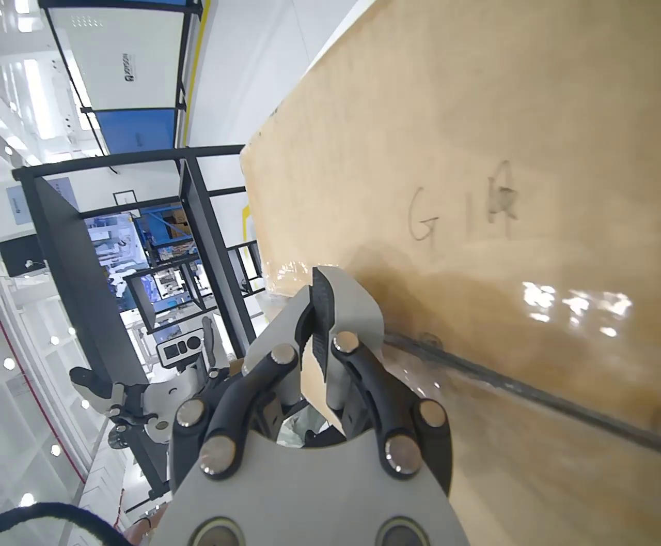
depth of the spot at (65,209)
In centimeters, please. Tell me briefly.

Relative to the camera, the spot at (65,209) sits at a depth of 59 centimeters.

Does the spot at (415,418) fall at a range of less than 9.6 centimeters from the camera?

Yes

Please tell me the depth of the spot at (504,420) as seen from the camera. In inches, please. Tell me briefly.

The camera is separated from the spot at (504,420) by 3 inches.

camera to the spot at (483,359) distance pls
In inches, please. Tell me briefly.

The distance from the camera to the spot at (483,359) is 3 inches.

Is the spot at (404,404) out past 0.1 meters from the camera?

No

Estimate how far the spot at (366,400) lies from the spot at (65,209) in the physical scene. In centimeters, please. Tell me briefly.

A string stretched from the spot at (65,209) to the spot at (366,400) would measure 86 centimeters.

